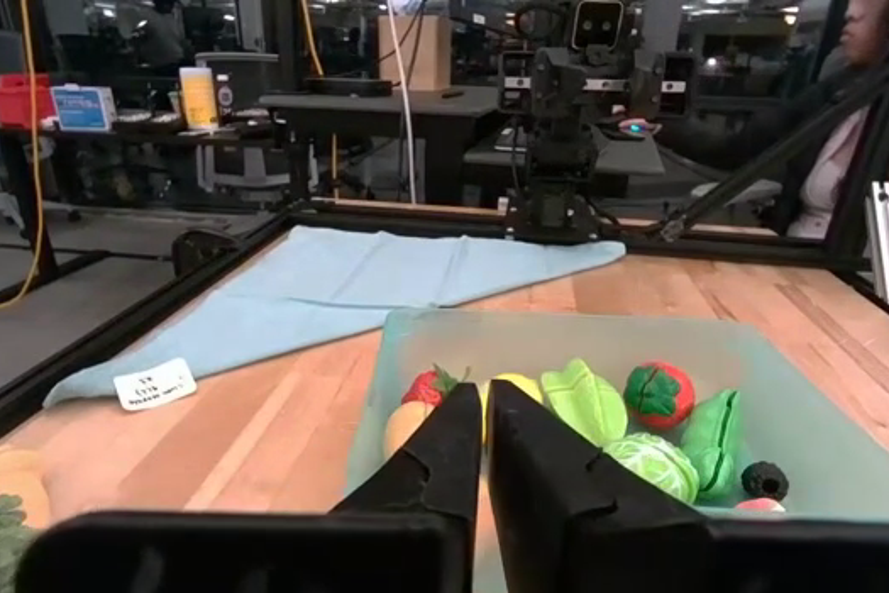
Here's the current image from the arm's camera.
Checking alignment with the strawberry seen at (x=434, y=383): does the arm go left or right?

Pretty sure it's left.

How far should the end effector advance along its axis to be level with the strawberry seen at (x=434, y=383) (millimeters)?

234mm in the pointing direction.

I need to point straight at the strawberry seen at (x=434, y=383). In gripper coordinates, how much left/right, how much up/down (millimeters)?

The gripper should go 10mm left and 116mm down.

